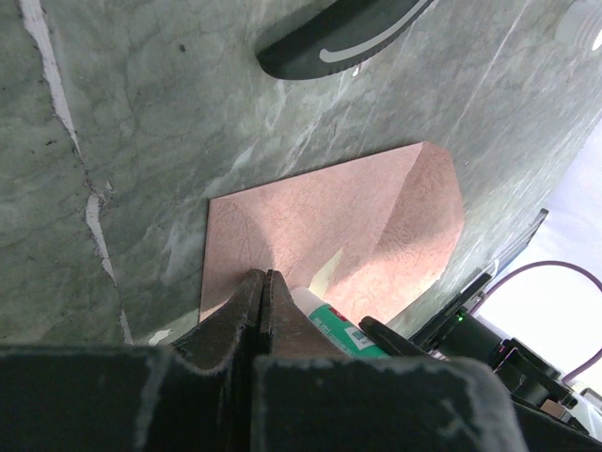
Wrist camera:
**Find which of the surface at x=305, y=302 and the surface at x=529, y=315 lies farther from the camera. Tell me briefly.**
That would be the surface at x=529, y=315.

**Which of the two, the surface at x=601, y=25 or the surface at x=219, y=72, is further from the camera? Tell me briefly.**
The surface at x=601, y=25.

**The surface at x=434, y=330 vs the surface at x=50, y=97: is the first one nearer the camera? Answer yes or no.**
no

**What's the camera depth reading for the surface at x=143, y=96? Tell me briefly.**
It's 0.082 m away.

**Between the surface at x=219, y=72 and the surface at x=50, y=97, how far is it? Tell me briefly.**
Just about 0.036 m.

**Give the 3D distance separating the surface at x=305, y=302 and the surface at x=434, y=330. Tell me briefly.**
Around 0.360 m.

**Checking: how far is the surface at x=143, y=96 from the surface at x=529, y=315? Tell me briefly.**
About 0.852 m apart.

